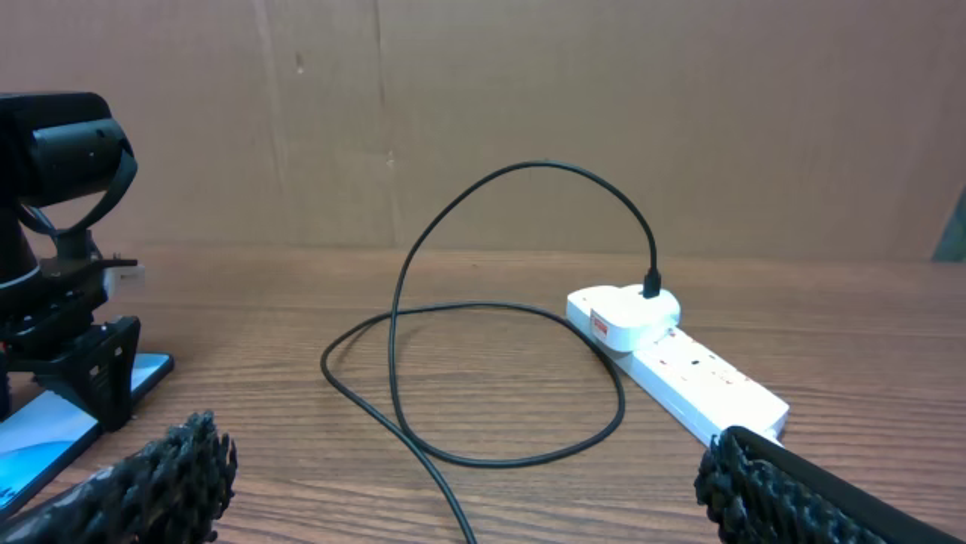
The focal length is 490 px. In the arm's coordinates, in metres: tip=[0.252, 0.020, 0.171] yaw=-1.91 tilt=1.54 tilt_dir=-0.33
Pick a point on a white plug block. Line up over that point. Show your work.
White plug block: pixel (710, 395)
Spot straight below the gripper: below the image
Offset right in the image ≈ 0.156 m
Offset up in the image ≈ 0.196 m
Image right, in the arm's axes = (cos(yaw), sin(yaw)) = (cos(-1.91), sin(-1.91)) = (-0.333, -0.943)
Image up, in the arm's axes = (-sin(yaw), cos(yaw)) = (0.943, -0.333)
Move = offset right * image right + offset up * image up = 0.156 * (-0.333, -0.943) + 0.196 * (0.943, -0.333) = (0.133, -0.212) m
Goal = tip + move = (0.252, 0.020) + (0.133, -0.212) = (0.385, -0.192) m
Length of the move = sqrt(0.133^2 + (-0.212)^2) = 0.250 m
Lined up before moving (within 0.02 m)? 0.250 >= 0.02, so no
